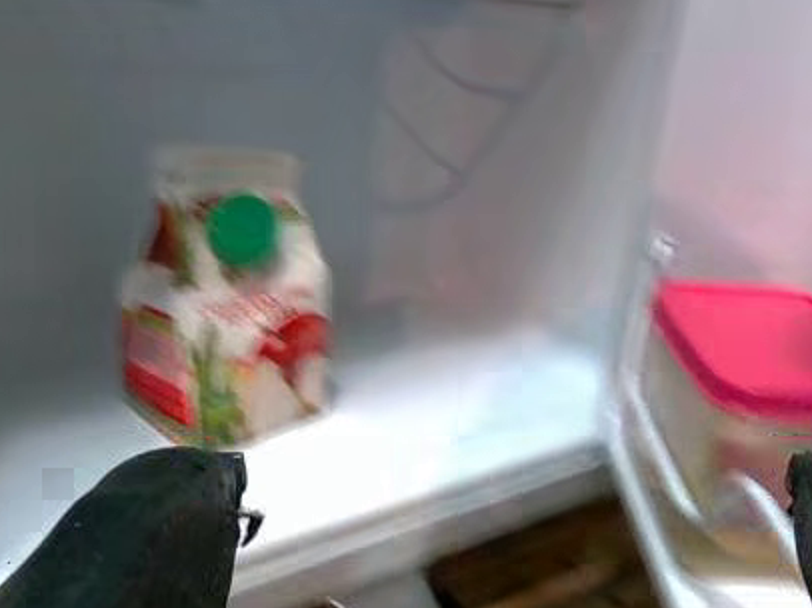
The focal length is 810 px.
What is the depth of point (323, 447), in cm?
35.0
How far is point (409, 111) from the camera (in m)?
0.451
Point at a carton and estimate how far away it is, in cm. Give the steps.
Location: (229, 295)
Edge pixels: (121, 299), (329, 299)
Span in pixels = 329 - 121 = 208 px
True span ≈ 8.5 cm
Depth = focal length * true span / span in pixels = 810 * 8.5 / 208 = 33.1 cm
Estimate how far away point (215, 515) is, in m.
0.087
